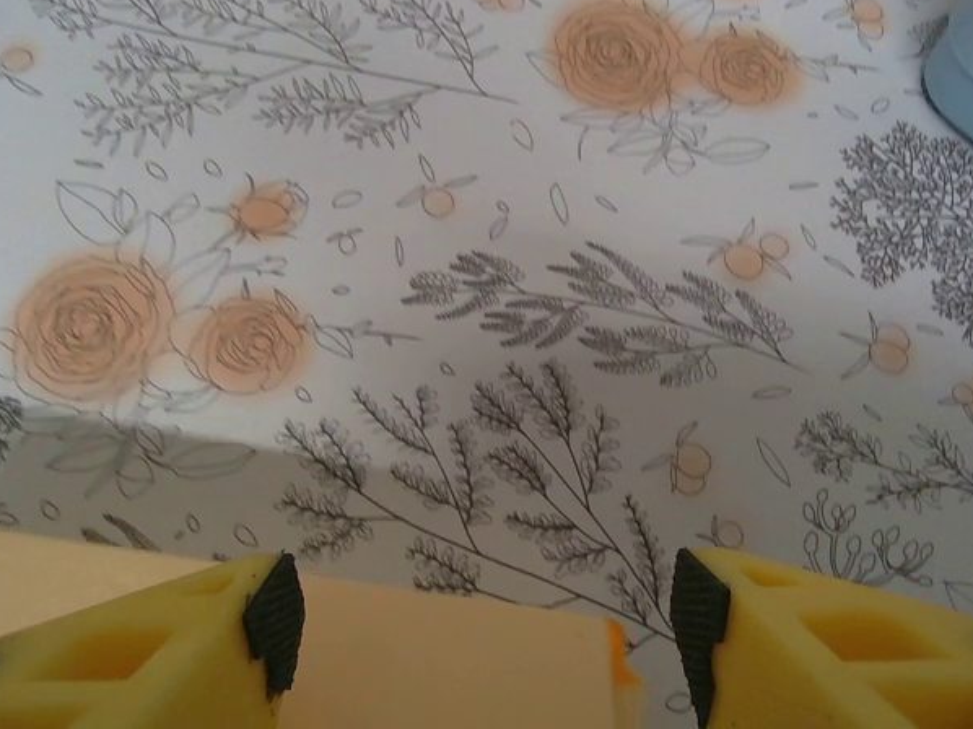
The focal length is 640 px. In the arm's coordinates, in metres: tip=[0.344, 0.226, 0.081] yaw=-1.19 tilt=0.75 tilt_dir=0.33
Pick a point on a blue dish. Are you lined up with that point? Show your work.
Blue dish: at (959, 78)
Going straight down, the gripper lands at: (473, 566)
Offset right in the image: about 0.146 m
Offset up in the image: about 0.136 m
Image right, in the arm's axes = (cos(yaw), sin(yaw)) = (cos(-1.19), sin(-1.19)) = (0.372, -0.928)
Image up, in the arm's axes = (-sin(yaw), cos(yaw)) = (0.928, 0.372)
Move = offset right * image right + offset up * image up = 0.146 * (0.372, -0.928) + 0.136 * (0.928, 0.372) = (0.181, -0.085) m
New position = tip + move = (0.344, 0.226) + (0.181, -0.085) = (0.525, 0.141) m
Length of the move = sqrt(0.181^2 + (-0.085)^2) = 0.200 m
Lined up (within 0.02 m)? 0.200 >= 0.02, so no
